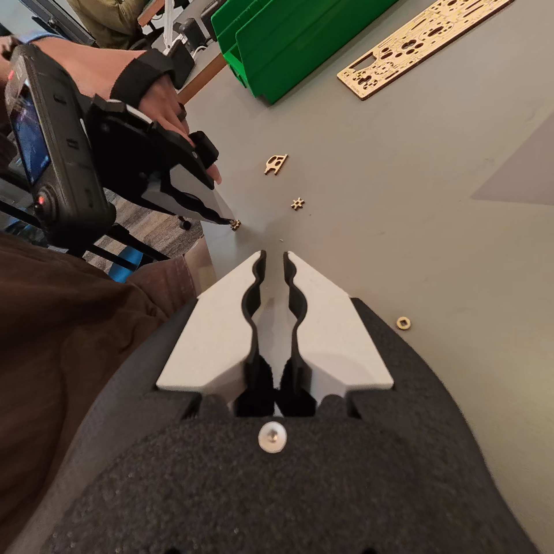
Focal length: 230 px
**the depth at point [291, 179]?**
About 11.5 inches

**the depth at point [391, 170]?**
About 8.9 inches

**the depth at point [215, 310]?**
About 3.5 inches

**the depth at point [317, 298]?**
About 3.7 inches

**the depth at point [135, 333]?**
About 12.1 inches

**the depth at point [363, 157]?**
About 9.9 inches

